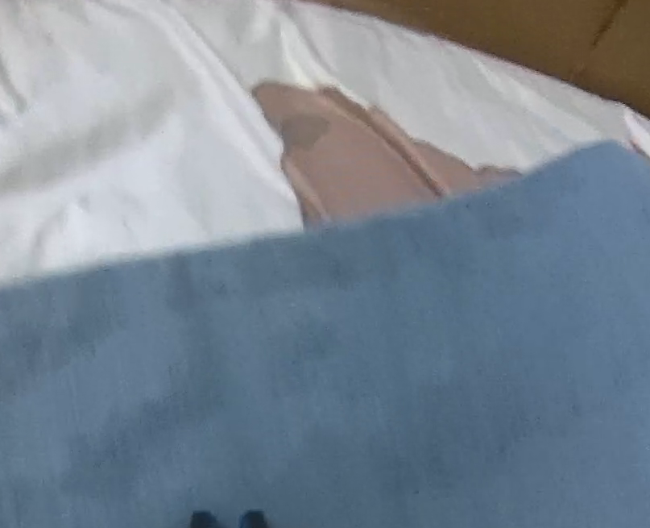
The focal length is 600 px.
> Tell me how far it is between the surface at (260, 304) and the blue denim-like cloth located at (306, 383).
A: 3.1 centimeters B: 7.1 centimeters C: 4.7 centimeters D: 2.1 centimeters
A
> Depth estimate for the surface at (239, 263), please.
A: 11.7 centimeters B: 20.8 centimeters
B
> Compute the depth of the surface at (93, 499) in camera coordinates.
A: 6.8 centimeters B: 14.2 centimeters C: 3.2 centimeters D: 1.5 centimeters
B
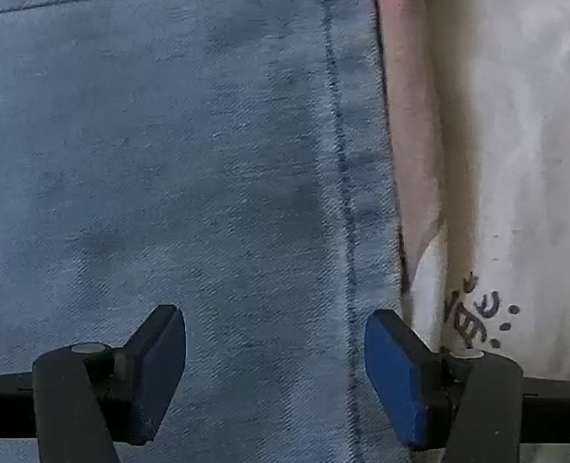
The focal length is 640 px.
> Tell me how far it is between the surface at (48, 265) and the surface at (189, 87).
A: 7.7 centimeters B: 3.5 centimeters
A
> Depth estimate for the surface at (162, 26), please.
A: 38.5 centimeters B: 20.4 centimeters C: 72.9 centimeters D: 10.8 centimeters
B
> Compute the depth of the surface at (48, 265) in camera coordinates.
A: 14.9 centimeters B: 21.0 centimeters
B
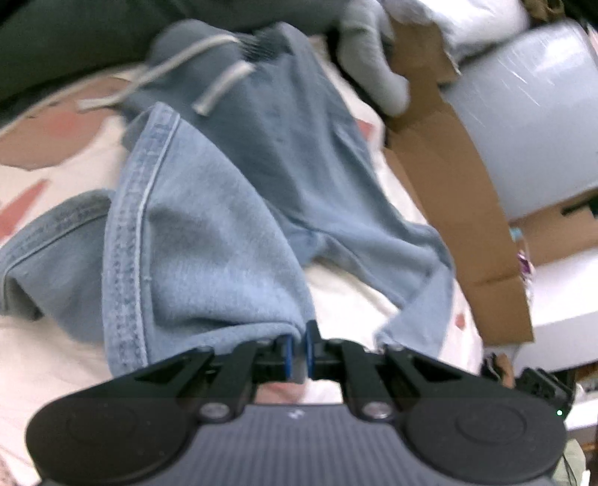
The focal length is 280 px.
> Tell me how far it is between the surface at (265, 377) and the grey drawstring located at (177, 58).
A: 33.4 centimeters B: 10.3 centimeters C: 18.6 centimeters
A
> Depth estimate for the grey drawstring located at (177, 58), please.
A: 23.8 centimeters B: 49.5 centimeters
A
> Compute the depth of the surface at (265, 377) in camera coordinates.
A: 5.2 centimeters B: 9.3 centimeters C: 2.8 centimeters
B
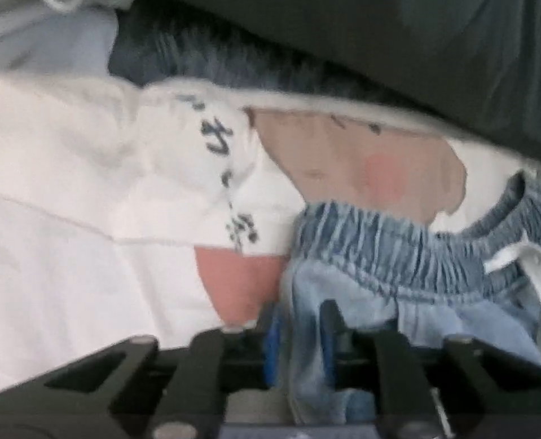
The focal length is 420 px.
> Tell me how far it is between the surface at (372, 172) and the patterned white bed sheet located at (20, 266).
A: 4.7 centimeters B: 22.2 centimeters C: 10.2 centimeters D: 2.1 centimeters
B
> Depth estimate for the patterned white bed sheet located at (20, 266), please.
A: 7.3 centimeters B: 14.0 centimeters
B
> Compute the depth of the surface at (119, 356) in camera coordinates.
A: 4.2 centimeters B: 1.9 centimeters C: 9.2 centimeters
C
